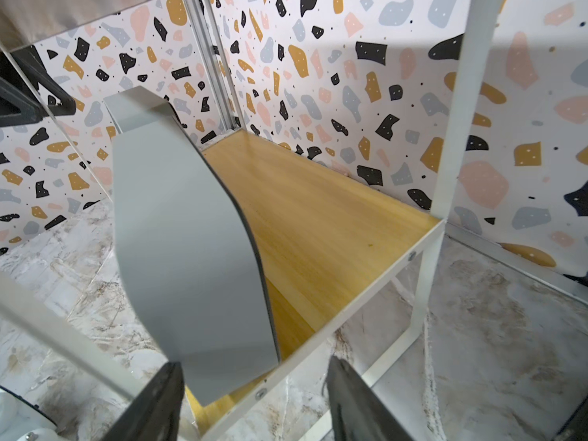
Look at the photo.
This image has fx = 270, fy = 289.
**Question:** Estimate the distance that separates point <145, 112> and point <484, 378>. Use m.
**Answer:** Around 0.370 m

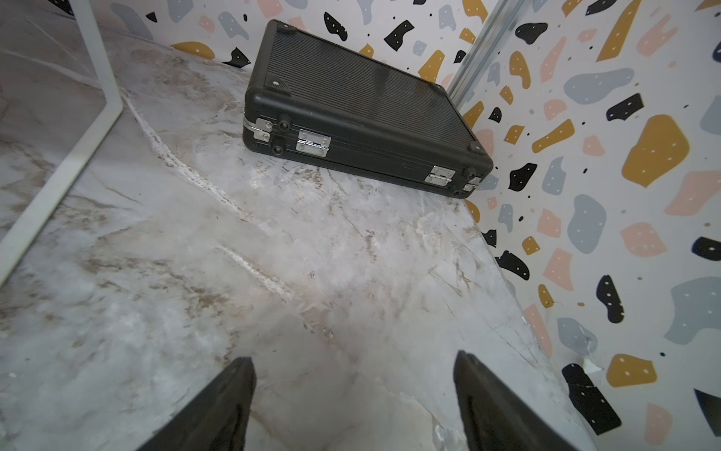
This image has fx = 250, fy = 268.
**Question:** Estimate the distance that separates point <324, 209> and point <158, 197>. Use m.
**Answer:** Around 0.136 m

